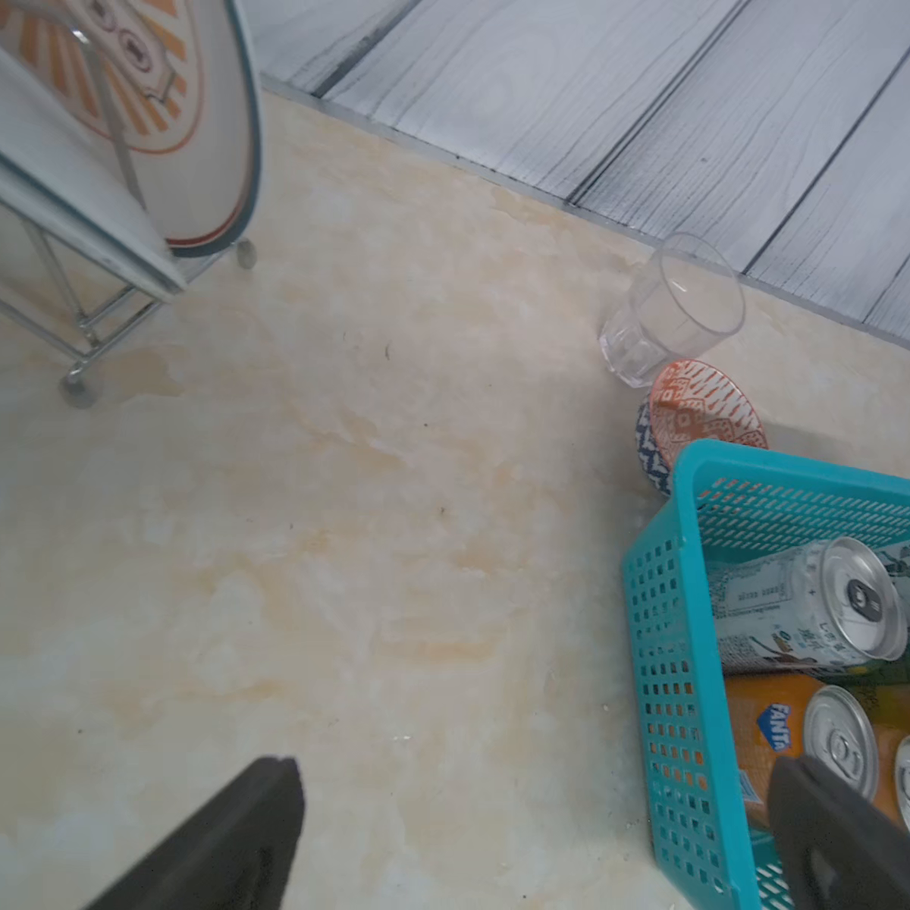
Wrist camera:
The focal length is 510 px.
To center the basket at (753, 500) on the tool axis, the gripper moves 157 millimetres to the right and 79 millimetres down.
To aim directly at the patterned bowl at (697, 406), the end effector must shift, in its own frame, down.
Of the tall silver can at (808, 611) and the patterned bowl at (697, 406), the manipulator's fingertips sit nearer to the tall silver can.
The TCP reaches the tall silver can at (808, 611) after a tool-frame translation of 136 millimetres to the right, 73 millimetres down and 125 millimetres forward.
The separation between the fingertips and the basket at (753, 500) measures 294 millimetres.
